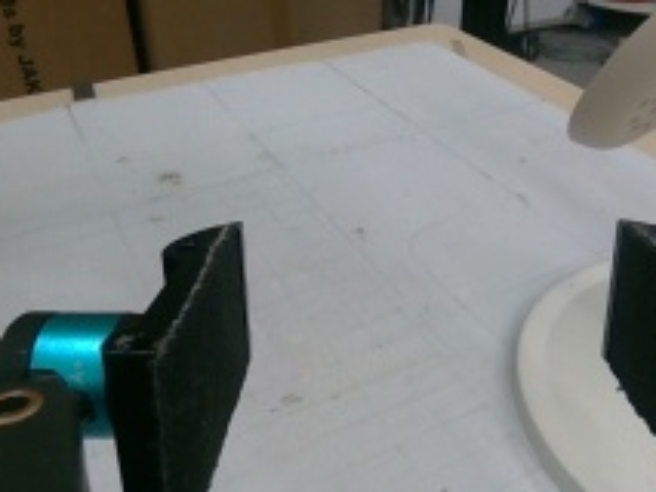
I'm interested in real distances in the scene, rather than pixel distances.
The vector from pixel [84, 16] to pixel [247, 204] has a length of 1.75 m.
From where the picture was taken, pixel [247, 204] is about 0.47 m away.
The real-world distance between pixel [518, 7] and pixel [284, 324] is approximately 2.64 m.
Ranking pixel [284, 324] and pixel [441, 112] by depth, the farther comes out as pixel [441, 112].
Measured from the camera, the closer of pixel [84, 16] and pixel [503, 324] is pixel [503, 324].
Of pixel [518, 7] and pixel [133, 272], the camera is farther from pixel [518, 7].
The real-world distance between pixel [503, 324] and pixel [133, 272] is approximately 0.22 m.
